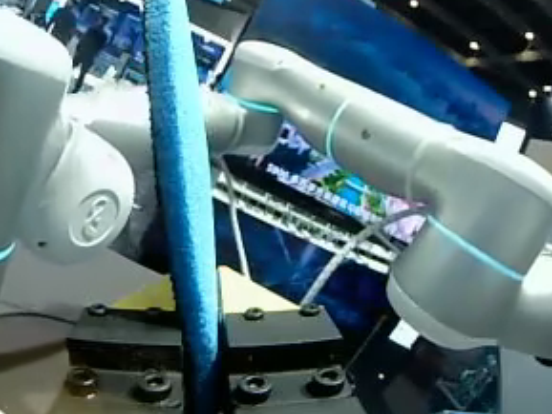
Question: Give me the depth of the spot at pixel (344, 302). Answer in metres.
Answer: 2.66 m.

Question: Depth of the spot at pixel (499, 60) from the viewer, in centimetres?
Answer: Approximately 612 cm.

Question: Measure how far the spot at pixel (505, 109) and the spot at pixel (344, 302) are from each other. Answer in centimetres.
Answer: 174 cm

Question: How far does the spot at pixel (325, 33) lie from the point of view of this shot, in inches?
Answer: That's 85 in.

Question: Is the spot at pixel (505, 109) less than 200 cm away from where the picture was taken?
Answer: no

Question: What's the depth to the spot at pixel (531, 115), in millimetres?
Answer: Roughly 6649 mm.

